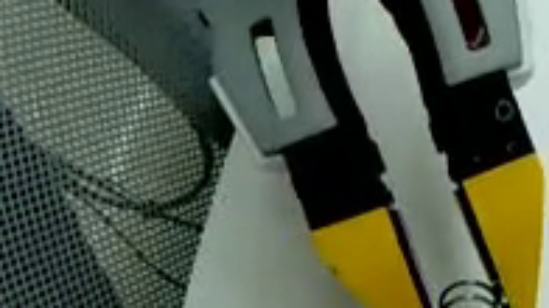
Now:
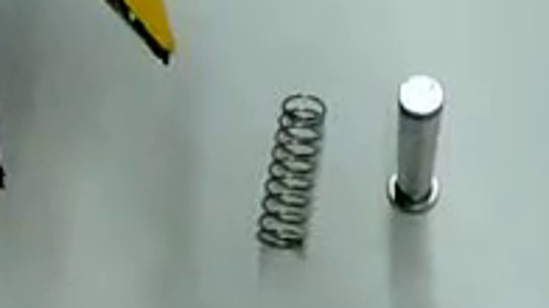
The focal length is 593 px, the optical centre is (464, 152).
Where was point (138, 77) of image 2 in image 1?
hidden
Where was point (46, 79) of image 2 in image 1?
[394, 130]
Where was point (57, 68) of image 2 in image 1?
[405, 121]
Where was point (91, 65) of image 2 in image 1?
hidden
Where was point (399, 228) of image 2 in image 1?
out of view
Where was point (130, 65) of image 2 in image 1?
hidden
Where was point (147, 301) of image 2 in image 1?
out of view
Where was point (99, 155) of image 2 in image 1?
hidden
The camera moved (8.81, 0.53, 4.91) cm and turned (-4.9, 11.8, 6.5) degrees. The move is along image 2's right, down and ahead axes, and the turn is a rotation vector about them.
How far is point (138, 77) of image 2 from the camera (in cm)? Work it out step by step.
Match in image 1: hidden, so can't triangulate
Depth by eye ≈ 20.8 cm
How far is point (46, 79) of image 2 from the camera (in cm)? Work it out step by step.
Match in image 1: (394, 130)
Lens distortion: too large to triangulate
Depth by eye ≈ 20.2 cm
